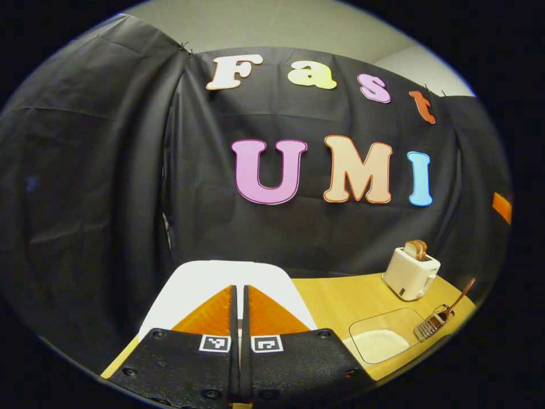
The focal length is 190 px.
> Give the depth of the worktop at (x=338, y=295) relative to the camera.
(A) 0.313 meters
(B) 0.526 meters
(B) 0.526 meters
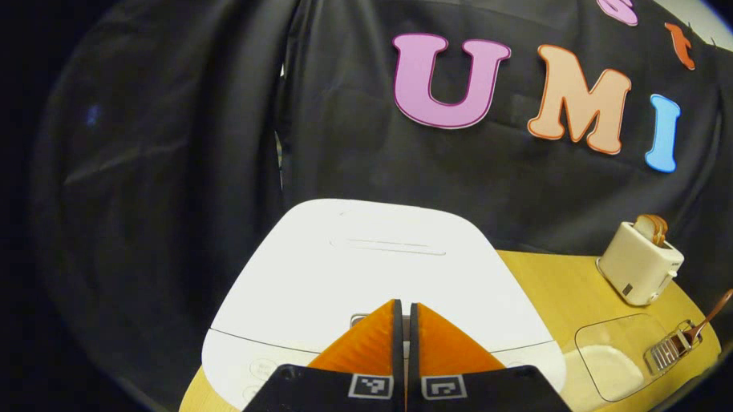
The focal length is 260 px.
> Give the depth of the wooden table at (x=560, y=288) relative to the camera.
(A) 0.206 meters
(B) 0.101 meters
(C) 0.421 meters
(C) 0.421 meters
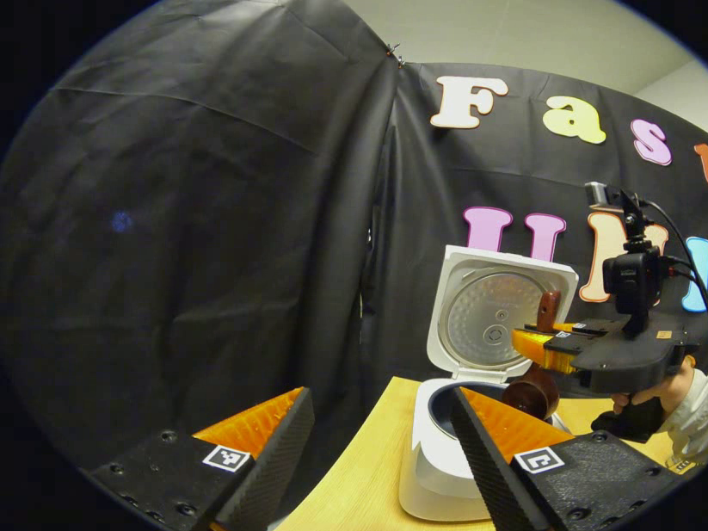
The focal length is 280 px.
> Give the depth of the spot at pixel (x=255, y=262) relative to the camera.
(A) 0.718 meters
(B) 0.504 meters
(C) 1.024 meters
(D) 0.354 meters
(B) 0.504 meters
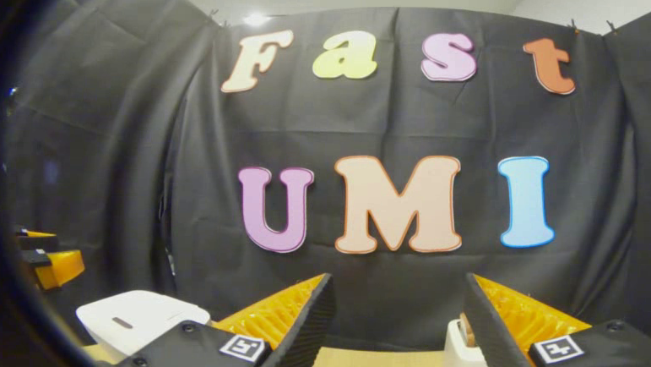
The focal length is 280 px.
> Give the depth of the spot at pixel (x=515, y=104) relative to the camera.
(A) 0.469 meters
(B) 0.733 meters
(B) 0.733 meters
